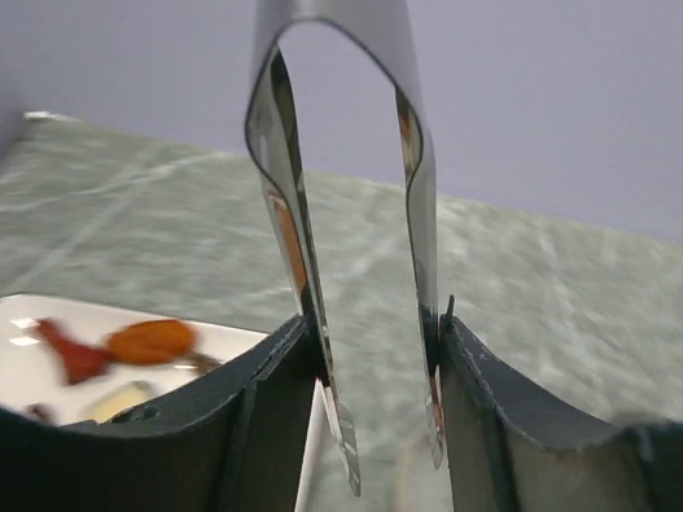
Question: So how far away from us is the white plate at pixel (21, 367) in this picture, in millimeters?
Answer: approximately 354 mm

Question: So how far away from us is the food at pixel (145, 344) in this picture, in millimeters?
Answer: approximately 367 mm

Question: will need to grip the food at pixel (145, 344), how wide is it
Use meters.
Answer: approximately 0.031 m

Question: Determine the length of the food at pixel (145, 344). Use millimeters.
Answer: approximately 61 mm

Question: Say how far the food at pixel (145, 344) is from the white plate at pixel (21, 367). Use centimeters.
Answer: approximately 8.5 cm

